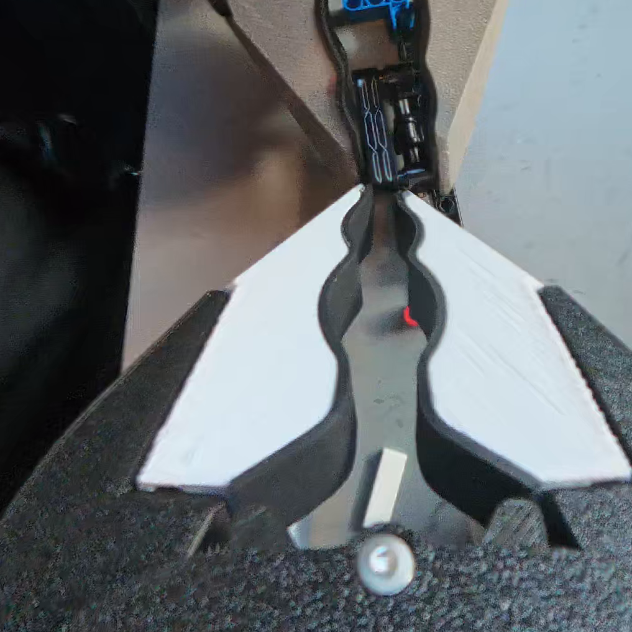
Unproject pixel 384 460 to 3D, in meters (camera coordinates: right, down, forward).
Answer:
(0.024, 0.045, 0.170)

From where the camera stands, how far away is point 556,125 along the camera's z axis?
161 millimetres

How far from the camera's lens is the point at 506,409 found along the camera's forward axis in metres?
0.072

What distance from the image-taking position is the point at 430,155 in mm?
137

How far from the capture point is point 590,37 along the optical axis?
0.520 feet

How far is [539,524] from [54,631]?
0.170 feet

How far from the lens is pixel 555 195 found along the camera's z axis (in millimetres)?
162

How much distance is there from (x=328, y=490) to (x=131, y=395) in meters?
0.032

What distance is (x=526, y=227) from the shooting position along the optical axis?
0.537 feet

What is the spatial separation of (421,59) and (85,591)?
0.381 feet

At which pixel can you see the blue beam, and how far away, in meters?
(377, 0), 0.166 meters

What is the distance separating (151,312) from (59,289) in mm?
52

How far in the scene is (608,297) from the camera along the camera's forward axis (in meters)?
0.160

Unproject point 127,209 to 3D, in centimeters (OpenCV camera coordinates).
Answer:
(-8.0, -4.9, 22.8)

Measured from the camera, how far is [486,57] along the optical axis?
0.373 feet
